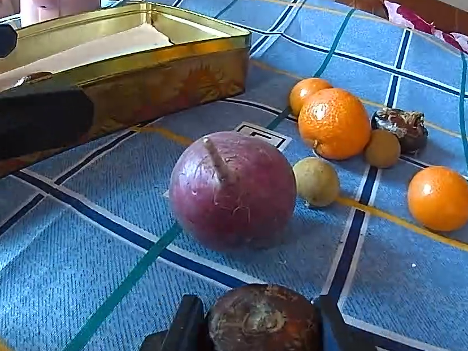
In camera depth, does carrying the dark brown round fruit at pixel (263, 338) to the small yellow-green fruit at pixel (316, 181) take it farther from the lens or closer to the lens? farther
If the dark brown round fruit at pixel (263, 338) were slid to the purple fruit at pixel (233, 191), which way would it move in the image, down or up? up
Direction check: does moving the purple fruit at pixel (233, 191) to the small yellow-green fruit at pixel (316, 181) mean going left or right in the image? right
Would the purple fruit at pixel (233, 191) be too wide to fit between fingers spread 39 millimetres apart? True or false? True
